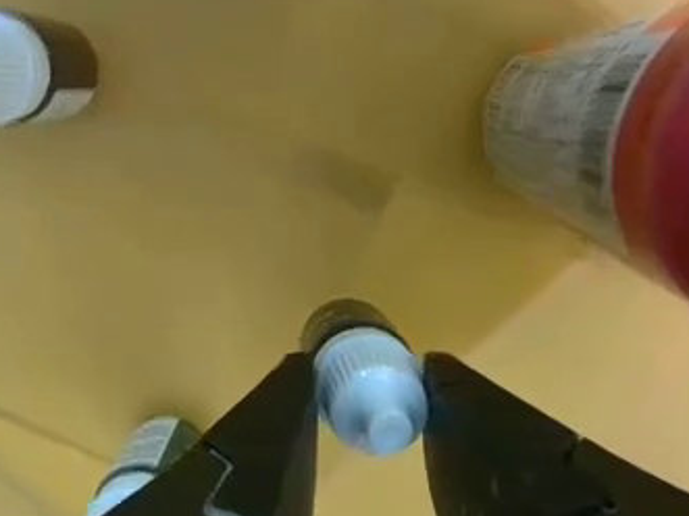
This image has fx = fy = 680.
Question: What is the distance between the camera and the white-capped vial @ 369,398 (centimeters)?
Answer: Roughly 9.7 centimeters from the viewpoint.

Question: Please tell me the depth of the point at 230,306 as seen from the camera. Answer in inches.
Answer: 5.8 inches or so.

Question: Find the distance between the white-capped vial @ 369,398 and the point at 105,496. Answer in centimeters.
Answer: Best guess: 6.5 centimeters.

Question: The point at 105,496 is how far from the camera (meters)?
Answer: 0.129 meters, roughly.

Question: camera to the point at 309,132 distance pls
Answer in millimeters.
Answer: 139 millimeters from the camera.

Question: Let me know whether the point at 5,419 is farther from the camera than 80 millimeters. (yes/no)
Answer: yes

